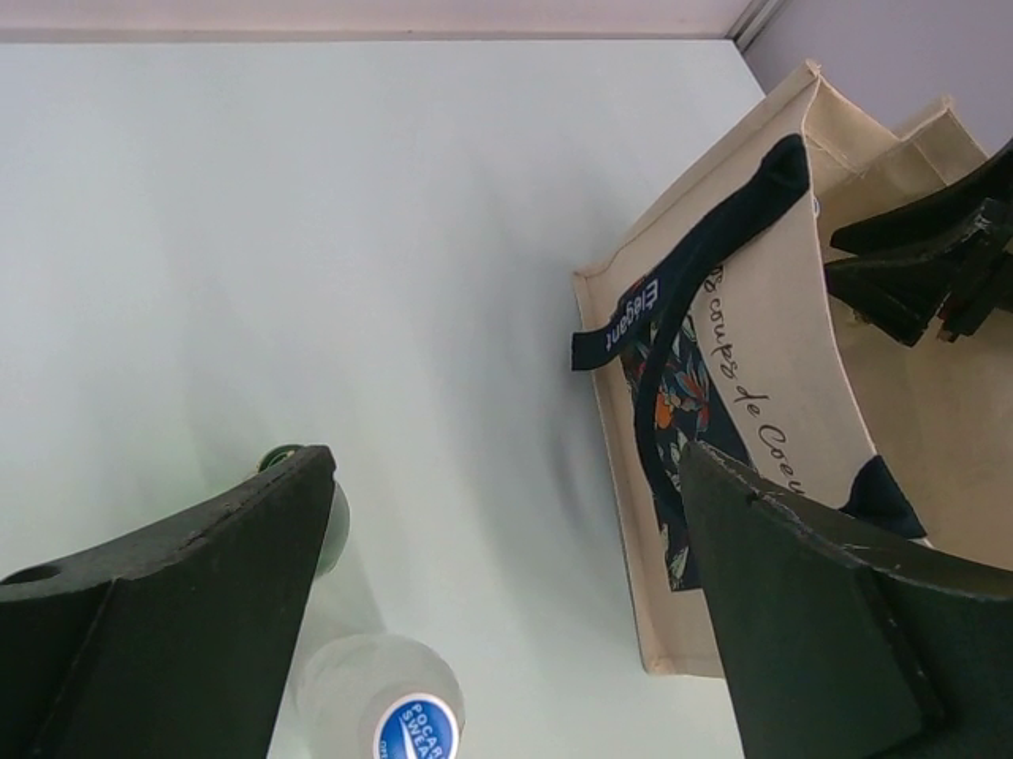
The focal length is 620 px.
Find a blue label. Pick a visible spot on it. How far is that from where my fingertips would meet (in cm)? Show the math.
Where the fingertips would meet: at (504, 457), depth ~ 14.9 cm
Blue label: at (417, 728), depth ~ 20.9 cm
Forward = object depth - fingertip depth = 20.9 - 14.9 = 6.0 cm
Right of the fingertips ~ -3.0 cm
Down from the fingertips ~ 9.9 cm
Straight-line distance = sqrt(forward**2 + right**2 + down**2) = sqrt(6.0**2 + (-3.0)**2 + 9.9**2) = 12.0 cm
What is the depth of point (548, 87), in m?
0.65
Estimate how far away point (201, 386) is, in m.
0.42
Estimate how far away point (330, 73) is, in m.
0.56
